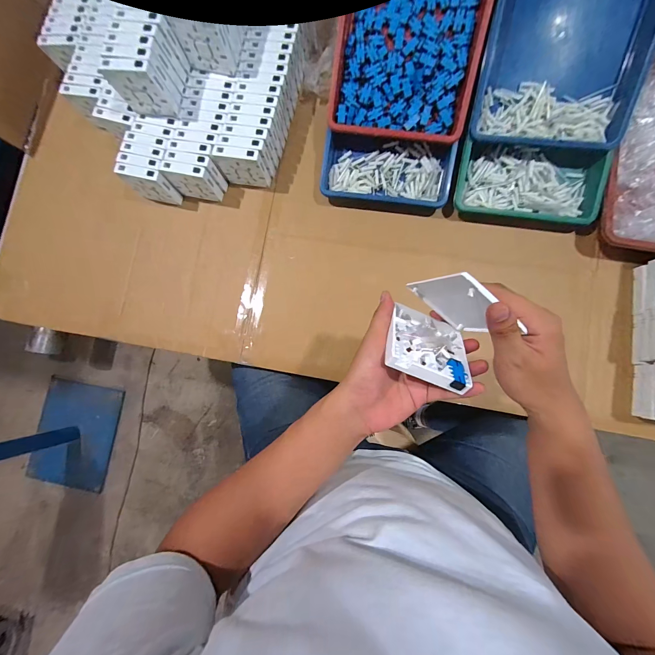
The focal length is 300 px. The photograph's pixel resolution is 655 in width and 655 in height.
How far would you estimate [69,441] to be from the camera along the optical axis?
1.353 meters

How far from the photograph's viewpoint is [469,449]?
509 mm

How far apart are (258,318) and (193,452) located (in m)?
1.010

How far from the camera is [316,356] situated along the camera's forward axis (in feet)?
1.842

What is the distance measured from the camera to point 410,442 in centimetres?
60.0

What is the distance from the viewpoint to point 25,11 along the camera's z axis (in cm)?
61.9

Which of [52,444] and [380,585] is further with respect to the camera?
[52,444]

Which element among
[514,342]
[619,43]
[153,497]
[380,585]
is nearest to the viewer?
[380,585]

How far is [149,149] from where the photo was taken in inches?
21.57

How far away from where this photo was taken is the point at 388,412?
305 mm

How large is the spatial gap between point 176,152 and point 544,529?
0.775m

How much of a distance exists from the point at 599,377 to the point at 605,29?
56.0 centimetres

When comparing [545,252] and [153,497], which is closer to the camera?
[545,252]

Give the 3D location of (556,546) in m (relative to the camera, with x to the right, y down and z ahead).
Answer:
(0.234, 0.224, 0.302)

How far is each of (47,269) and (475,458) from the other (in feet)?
3.276

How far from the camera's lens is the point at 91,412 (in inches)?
54.45

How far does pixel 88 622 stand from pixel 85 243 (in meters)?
0.776

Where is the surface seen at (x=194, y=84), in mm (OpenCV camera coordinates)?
(-251, -459, 559)

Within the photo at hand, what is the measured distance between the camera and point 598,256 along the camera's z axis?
539mm

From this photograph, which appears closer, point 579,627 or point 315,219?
point 579,627

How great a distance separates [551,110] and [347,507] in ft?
2.226

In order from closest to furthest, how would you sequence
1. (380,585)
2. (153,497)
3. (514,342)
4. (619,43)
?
(380,585), (514,342), (619,43), (153,497)

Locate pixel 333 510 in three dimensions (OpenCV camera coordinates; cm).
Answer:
(0.7, 19.4, 31.4)
